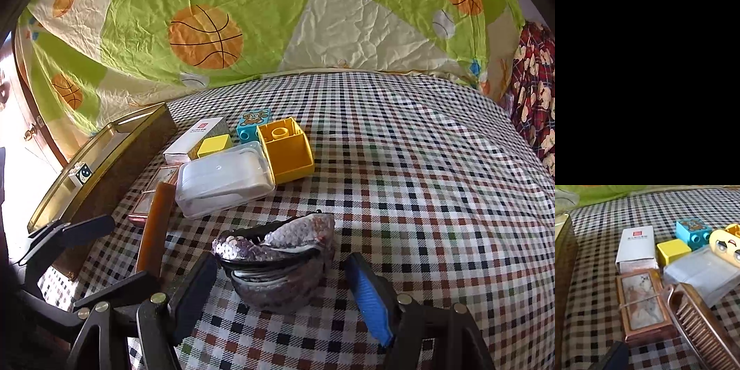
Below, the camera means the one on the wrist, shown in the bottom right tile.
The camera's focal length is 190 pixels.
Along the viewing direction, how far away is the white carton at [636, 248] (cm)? 20
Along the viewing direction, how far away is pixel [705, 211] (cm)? 33
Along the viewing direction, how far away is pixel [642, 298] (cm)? 16
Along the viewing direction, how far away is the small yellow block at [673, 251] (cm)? 19
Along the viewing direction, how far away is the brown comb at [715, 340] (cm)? 11
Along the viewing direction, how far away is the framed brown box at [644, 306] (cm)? 15
